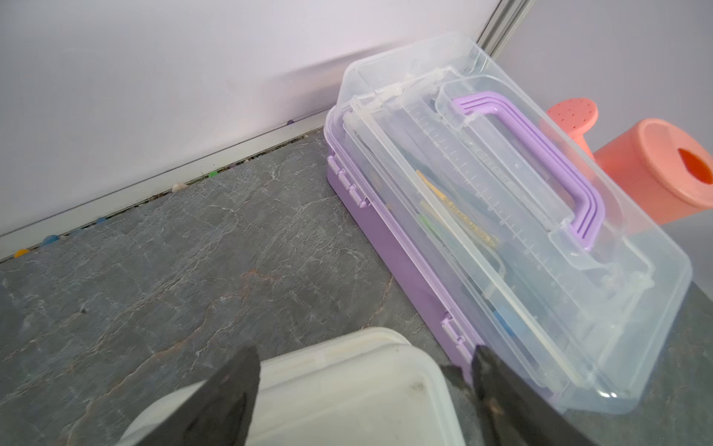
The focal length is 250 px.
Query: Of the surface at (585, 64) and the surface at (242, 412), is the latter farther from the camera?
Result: No.
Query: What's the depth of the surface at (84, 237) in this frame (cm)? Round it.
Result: 22 centimeters.
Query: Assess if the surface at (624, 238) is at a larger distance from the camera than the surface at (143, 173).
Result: No.
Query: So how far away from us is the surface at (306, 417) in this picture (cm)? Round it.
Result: 9 centimeters.
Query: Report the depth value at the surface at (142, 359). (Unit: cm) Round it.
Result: 19 centimeters.
